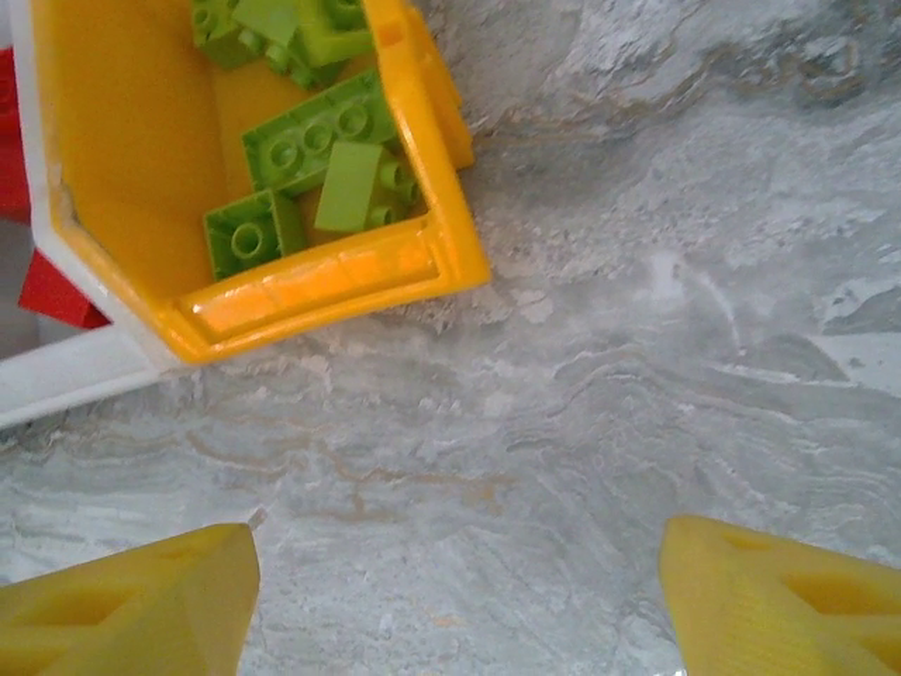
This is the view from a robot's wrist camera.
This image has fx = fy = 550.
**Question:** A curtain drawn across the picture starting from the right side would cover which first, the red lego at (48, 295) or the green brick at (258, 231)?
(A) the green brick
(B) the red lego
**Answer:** (A)

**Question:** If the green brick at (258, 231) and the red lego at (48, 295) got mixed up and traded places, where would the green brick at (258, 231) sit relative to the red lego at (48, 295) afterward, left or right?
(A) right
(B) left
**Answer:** (B)

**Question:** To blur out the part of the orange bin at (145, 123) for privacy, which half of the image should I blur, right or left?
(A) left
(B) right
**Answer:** (A)

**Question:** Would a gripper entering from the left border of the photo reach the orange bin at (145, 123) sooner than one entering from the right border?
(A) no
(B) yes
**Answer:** (B)

